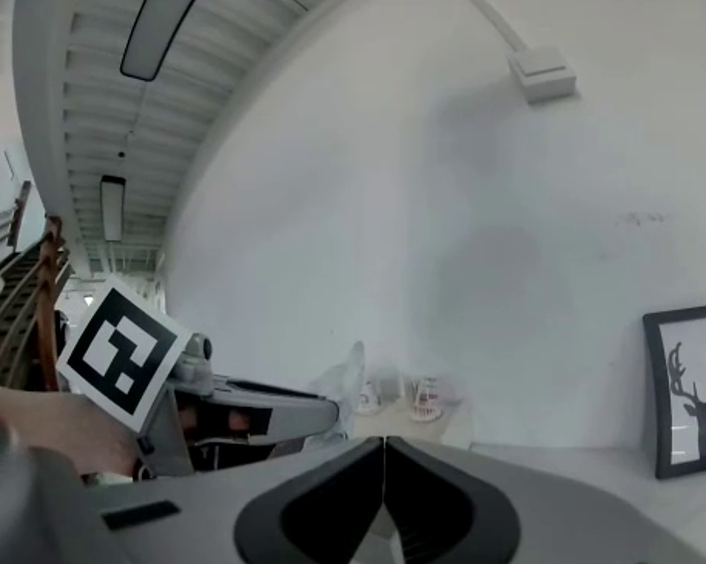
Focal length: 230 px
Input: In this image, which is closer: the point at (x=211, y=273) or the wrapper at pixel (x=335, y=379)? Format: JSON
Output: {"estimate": "wrapper at pixel (x=335, y=379)"}
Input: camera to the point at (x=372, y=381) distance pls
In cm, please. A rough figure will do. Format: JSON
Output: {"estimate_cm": 35}
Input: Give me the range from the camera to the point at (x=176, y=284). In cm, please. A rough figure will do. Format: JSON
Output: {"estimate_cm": 173}
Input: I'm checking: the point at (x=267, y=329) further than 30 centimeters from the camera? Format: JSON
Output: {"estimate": true}
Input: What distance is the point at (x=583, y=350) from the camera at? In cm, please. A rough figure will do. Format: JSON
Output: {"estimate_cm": 21}
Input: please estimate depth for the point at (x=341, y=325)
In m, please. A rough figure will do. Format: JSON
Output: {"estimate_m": 0.49}
